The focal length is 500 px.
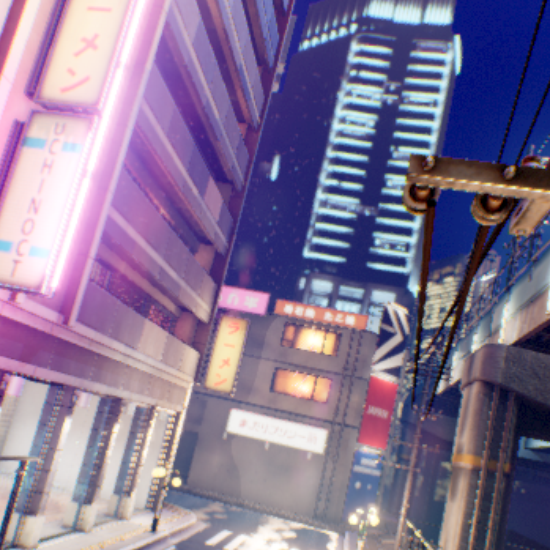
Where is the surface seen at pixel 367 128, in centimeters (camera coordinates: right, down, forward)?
(1190, -1822, 6860)

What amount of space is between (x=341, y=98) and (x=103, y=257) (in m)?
60.7

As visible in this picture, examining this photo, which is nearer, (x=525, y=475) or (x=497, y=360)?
(x=497, y=360)

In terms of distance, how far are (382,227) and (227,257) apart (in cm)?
4349

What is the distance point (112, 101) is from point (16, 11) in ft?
6.85

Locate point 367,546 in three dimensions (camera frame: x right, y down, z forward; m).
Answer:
(4.53, 13.19, 22.83)

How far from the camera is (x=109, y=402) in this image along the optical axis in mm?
15749

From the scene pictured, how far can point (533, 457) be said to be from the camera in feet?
131

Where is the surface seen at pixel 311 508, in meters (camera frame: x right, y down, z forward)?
(2.15, 13.87, 28.18)

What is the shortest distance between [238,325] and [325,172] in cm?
4838

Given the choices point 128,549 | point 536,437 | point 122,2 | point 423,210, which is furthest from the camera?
point 536,437

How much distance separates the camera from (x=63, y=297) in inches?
476

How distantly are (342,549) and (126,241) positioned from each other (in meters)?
17.0

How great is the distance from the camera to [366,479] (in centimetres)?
2959

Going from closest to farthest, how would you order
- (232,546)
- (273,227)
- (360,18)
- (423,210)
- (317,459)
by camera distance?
1. (423,210)
2. (232,546)
3. (317,459)
4. (273,227)
5. (360,18)

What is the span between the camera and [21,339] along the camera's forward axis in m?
10.8

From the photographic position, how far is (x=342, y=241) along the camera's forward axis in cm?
6380

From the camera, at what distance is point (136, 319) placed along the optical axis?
15505 mm

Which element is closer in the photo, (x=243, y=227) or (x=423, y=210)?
(x=423, y=210)

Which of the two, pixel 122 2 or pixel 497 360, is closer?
pixel 122 2

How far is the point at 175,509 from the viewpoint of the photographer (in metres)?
21.0

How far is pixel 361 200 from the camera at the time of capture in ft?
214

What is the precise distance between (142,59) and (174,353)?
9755 mm
